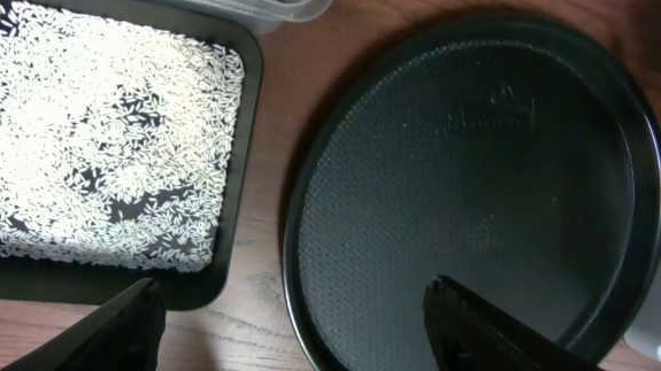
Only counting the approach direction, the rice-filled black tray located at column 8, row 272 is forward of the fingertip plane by 116 mm.
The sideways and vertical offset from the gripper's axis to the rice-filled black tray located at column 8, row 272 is 190 mm left and 99 mm down.
